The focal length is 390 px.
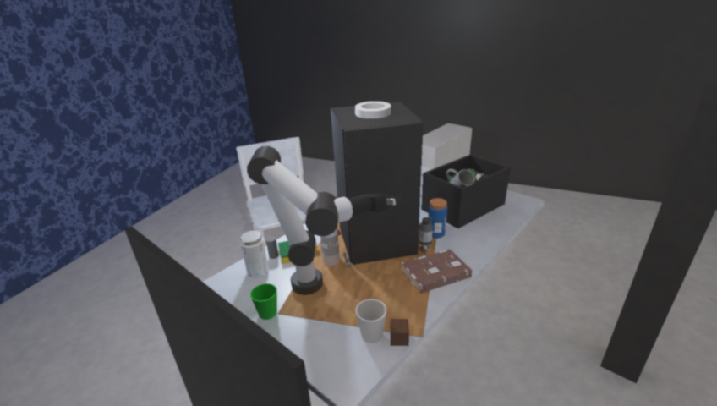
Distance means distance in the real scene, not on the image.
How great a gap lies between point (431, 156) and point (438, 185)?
51.99 inches

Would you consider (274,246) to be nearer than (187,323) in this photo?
No

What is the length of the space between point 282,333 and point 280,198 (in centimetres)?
37.6

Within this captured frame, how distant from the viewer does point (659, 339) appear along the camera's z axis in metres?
2.132

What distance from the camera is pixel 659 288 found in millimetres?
1667

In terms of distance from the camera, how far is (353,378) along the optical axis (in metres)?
0.959

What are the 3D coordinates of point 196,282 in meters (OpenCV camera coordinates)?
(-0.355, 0.175, 0.862)

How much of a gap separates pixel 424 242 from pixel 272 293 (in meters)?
0.572

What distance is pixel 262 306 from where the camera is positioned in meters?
1.106

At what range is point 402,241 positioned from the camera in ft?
4.394

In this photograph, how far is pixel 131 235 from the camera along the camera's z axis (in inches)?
41.25

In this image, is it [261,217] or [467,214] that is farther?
[261,217]

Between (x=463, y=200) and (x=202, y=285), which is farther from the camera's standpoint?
(x=463, y=200)

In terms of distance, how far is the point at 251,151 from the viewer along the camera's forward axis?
8.592 feet

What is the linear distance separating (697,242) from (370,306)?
4.437 ft

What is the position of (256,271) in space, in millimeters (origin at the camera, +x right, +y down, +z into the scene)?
(-335, 223, 1291)

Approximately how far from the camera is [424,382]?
77.14 inches

